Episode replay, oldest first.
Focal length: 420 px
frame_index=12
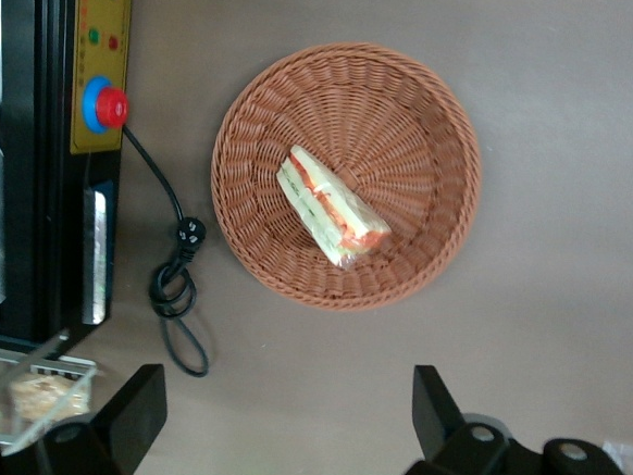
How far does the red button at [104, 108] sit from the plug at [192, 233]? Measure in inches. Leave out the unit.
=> 6.5
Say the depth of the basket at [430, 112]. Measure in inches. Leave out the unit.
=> 17.8
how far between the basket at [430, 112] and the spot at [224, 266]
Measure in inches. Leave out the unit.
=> 12.3
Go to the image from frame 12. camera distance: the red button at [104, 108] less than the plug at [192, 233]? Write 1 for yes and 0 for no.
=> 1
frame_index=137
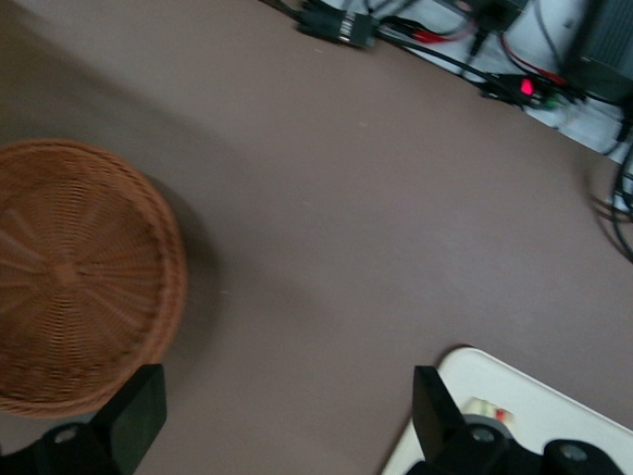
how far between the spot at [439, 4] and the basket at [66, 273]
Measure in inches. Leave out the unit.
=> 20.9
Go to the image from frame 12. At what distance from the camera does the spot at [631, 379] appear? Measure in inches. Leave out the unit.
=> 21.8
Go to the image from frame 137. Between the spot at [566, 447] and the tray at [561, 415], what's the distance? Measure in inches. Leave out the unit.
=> 18.7
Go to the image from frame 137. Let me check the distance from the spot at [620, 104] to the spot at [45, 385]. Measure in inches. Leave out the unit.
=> 28.3
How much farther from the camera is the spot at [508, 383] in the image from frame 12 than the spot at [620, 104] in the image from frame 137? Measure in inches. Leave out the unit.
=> 3.7
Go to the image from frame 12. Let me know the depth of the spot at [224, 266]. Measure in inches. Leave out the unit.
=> 21.7
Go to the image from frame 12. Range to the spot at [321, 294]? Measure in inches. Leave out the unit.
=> 19.8
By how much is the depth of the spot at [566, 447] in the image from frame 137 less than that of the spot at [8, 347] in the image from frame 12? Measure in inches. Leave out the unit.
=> 14.0
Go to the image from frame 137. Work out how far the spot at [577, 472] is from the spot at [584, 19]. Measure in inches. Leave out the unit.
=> 21.6
